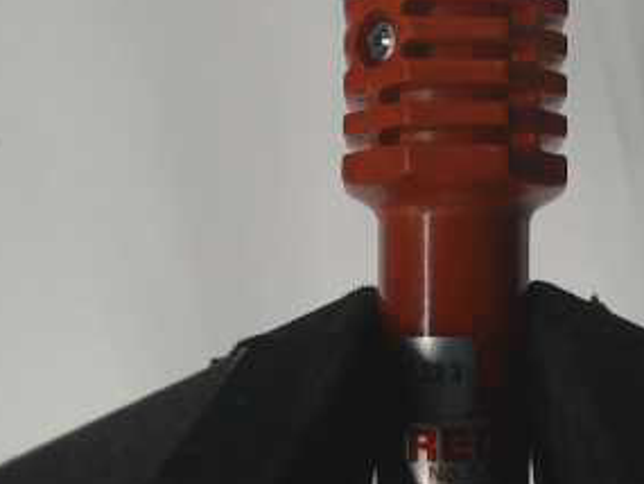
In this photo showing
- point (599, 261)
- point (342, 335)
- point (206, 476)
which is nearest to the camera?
point (206, 476)

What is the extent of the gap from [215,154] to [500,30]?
0.240ft

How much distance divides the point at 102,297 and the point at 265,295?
24 millimetres

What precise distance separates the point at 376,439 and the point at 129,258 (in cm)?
7.8

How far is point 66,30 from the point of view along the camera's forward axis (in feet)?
0.71

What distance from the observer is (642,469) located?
0.09 metres

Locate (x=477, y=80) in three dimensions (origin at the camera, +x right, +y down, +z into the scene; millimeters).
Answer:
(16, -17, 152)

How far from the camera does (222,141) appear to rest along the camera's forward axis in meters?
0.22

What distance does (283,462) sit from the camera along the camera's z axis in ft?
0.32

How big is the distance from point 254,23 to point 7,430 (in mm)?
73

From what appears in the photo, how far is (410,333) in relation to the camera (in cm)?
15.3

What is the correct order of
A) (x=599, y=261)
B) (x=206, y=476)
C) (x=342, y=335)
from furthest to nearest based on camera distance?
(x=599, y=261) > (x=342, y=335) > (x=206, y=476)

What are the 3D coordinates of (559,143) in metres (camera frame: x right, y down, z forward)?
(0.026, -0.011, 0.157)

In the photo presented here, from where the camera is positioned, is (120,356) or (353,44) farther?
(120,356)

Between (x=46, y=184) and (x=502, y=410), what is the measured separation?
9.5cm

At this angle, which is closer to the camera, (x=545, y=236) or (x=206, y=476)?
(x=206, y=476)

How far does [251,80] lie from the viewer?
0.21m

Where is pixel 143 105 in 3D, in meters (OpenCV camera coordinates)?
(-0.026, -0.020, 0.217)

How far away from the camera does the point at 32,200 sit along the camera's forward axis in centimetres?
22.1

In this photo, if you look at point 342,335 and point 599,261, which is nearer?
point 342,335

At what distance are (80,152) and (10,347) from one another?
0.03 metres

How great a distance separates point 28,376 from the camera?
22.7 centimetres

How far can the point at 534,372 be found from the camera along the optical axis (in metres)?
0.14
